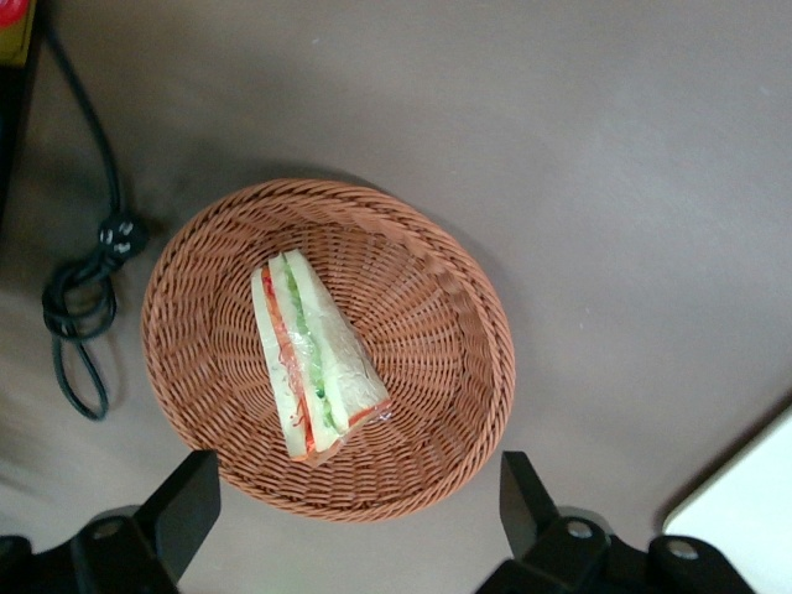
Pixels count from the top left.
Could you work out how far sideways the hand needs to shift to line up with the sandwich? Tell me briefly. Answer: About 4.4 cm left.
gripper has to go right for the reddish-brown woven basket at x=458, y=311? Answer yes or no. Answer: yes
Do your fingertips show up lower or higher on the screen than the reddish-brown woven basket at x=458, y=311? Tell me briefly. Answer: In the picture, the fingertips appear lower than the reddish-brown woven basket at x=458, y=311.
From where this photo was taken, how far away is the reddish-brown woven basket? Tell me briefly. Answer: The depth is 37.6 cm.
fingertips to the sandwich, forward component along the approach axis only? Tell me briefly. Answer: 15.5 cm from the fingertips.
